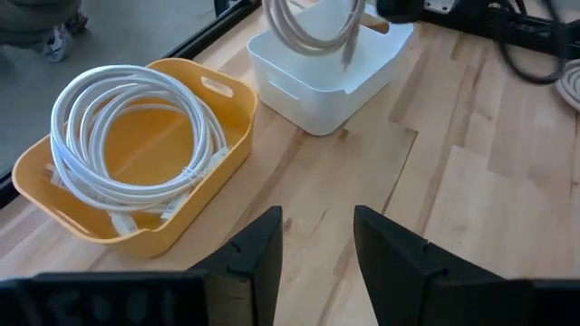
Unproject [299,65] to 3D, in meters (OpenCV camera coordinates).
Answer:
(0.010, -0.151, 0.439)

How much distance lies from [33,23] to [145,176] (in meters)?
1.912

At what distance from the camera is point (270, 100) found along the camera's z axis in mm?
391

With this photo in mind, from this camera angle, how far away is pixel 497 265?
0.283 meters

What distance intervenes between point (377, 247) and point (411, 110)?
0.374m

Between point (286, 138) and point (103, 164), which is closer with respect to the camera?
point (103, 164)

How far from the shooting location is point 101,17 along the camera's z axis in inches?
86.82

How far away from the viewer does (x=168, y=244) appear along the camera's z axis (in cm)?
27.7

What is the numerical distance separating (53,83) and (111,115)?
1994mm

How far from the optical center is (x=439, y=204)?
0.324 meters

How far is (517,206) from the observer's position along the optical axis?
12.73 inches

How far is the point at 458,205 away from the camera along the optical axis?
1.061 feet

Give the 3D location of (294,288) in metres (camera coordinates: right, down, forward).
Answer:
(0.002, 0.113, 0.270)

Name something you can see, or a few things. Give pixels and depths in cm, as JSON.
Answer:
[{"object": "white coil", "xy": [136, 136], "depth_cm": 34.3}]

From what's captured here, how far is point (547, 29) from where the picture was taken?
0.491 m

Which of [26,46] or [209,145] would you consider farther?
[26,46]

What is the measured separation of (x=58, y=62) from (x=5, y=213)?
6.921 ft
